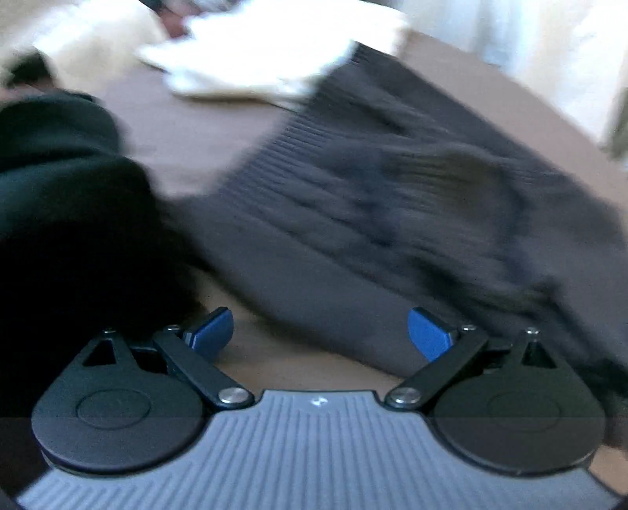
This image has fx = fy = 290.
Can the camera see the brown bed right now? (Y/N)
Y
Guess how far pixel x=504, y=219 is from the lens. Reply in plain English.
239 millimeters from the camera.
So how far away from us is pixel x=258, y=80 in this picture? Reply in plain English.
The camera is 276 millimeters from pixel x=258, y=80.
